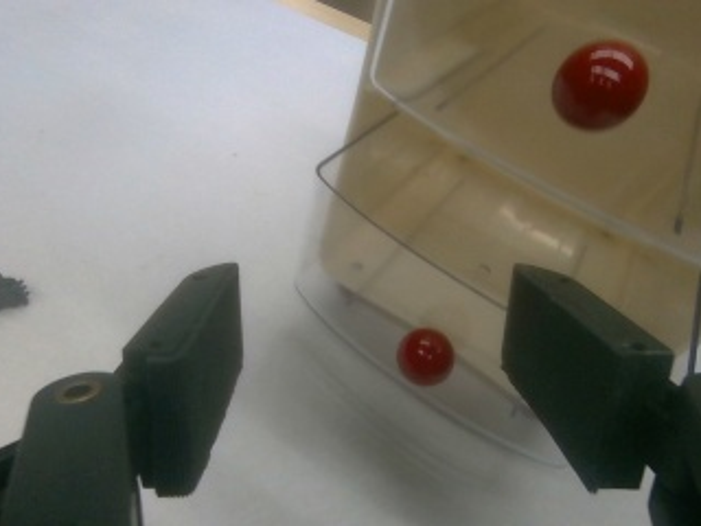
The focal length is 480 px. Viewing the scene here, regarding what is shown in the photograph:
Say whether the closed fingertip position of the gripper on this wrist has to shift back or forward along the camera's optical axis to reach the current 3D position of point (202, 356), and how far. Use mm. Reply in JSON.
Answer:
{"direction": "back", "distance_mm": 41}

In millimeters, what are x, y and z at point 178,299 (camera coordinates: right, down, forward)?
(-29, 6, 80)

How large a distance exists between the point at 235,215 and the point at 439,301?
113 millimetres

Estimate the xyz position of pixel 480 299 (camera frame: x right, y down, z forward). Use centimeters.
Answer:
(6.0, 1.7, 22.1)

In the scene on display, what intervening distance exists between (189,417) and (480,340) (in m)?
0.159

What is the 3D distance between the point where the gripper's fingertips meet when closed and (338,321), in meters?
0.107

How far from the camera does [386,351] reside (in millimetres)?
212

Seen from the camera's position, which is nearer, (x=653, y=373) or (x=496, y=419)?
(x=653, y=373)

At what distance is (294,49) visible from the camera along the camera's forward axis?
393mm

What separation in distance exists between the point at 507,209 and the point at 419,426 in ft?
0.464

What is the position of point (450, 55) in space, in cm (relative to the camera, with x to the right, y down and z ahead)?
(3.7, -7.7, 17.7)

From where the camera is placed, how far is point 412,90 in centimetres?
15.0

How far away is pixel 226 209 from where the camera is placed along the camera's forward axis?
9.78 inches

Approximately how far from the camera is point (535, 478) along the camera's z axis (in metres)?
0.188

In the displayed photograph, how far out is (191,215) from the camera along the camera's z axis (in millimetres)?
240

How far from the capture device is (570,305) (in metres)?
0.081

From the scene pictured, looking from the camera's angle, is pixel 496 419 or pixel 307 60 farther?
pixel 307 60

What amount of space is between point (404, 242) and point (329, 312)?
4.8 cm

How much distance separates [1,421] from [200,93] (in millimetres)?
235

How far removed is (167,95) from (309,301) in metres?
0.184

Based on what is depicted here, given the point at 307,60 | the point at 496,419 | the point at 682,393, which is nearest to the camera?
the point at 682,393

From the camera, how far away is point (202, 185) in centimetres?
25.6

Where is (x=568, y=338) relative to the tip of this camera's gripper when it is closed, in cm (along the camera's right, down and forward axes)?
(3.1, 0.6, -3.4)

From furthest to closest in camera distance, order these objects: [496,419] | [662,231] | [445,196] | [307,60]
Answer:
[307,60] > [445,196] > [496,419] > [662,231]

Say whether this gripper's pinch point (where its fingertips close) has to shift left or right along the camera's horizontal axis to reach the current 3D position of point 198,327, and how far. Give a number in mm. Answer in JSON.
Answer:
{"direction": "left", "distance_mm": 28}

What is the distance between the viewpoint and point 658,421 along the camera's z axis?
0.068m

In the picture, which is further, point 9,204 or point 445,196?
point 445,196
